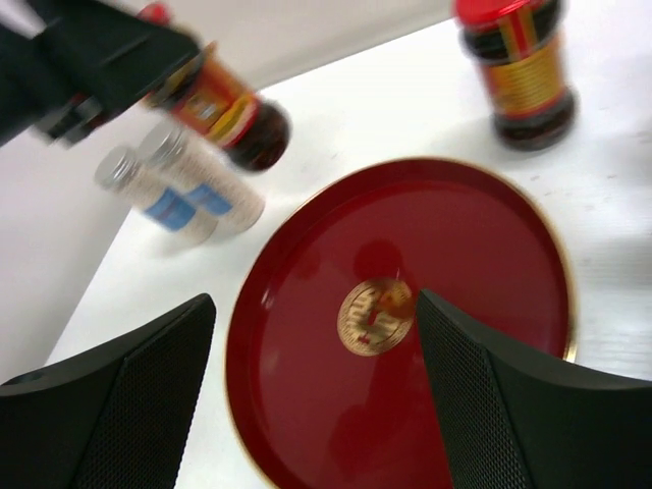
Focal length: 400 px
Q1. For alignment with the red-capped dark jar at (512,36), is a rightward move of the end effector required?
A: Yes
B: No
A1. A

Q2. What's the distance from the claw tips to the red tray at (329,391)?
A: 10.4 centimeters
B: 41.3 centimeters
C: 20.7 centimeters
D: 82.4 centimeters
A2. C

Q3. From the fingertips, how far forward (along the gripper axis) is the red-capped dark jar at (512,36)?
A: 18.8 centimeters
B: 30.0 centimeters
A3. A

